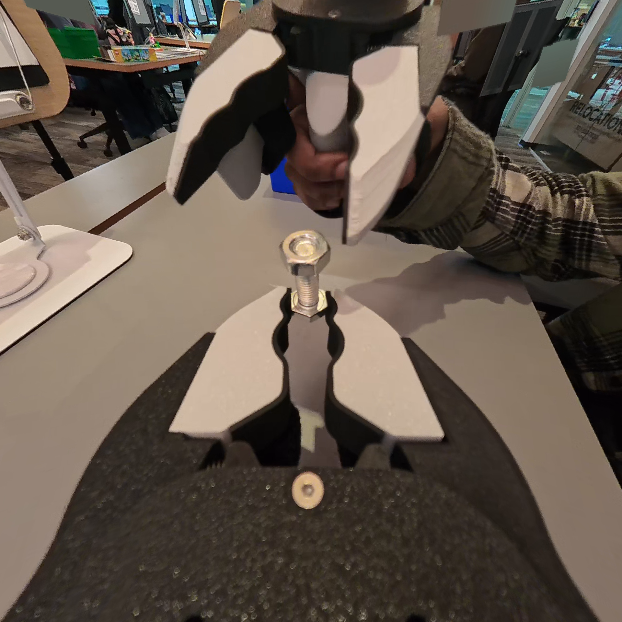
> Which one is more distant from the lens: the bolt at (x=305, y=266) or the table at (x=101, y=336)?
The table
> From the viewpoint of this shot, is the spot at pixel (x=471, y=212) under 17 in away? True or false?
True
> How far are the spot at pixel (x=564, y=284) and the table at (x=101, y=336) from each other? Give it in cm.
Approx. 61.5 cm
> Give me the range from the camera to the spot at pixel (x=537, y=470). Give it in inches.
Approx. 7.7 in
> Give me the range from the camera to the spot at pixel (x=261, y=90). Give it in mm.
Approx. 117 mm
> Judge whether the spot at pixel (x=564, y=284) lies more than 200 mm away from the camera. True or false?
True
